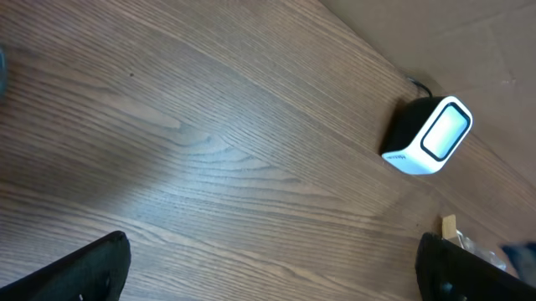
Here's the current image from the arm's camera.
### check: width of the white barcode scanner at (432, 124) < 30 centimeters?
Yes

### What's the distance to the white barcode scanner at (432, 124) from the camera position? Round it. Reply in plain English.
41 centimeters.

